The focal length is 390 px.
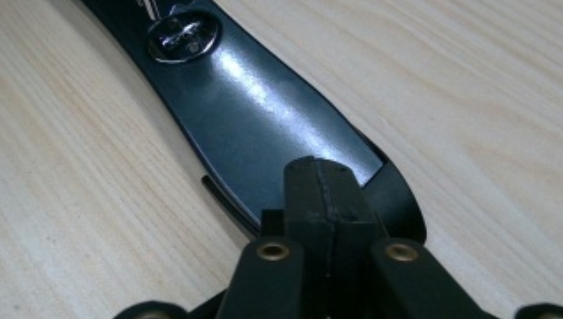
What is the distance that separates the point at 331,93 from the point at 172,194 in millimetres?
70

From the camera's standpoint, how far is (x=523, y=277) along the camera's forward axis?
0.393 ft

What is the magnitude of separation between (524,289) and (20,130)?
182 mm

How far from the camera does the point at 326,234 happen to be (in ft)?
0.245

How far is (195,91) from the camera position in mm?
131

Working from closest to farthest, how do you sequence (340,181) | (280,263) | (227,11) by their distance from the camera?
(280,263) → (340,181) → (227,11)

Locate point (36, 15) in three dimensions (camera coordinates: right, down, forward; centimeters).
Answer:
(-10.6, -6.2, 16.6)

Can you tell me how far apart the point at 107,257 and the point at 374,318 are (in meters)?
0.090

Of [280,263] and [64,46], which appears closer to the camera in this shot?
[280,263]

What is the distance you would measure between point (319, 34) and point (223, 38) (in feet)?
0.142

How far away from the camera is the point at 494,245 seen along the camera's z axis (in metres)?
0.124

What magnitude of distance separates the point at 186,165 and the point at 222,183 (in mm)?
24

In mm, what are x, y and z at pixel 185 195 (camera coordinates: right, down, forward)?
(-33, 12, 131)

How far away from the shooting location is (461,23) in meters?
0.165

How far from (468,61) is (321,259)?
0.121 m

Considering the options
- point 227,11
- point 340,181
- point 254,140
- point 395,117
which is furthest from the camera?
point 227,11

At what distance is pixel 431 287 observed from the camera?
61mm

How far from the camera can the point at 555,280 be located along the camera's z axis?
0.392ft

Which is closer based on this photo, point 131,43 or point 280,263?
point 280,263

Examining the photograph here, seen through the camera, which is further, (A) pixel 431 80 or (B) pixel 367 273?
(A) pixel 431 80

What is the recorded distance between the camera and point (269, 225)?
83mm

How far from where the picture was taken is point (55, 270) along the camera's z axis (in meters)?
0.120

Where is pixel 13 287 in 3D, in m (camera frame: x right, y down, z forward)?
(-0.084, 0.040, 0.118)
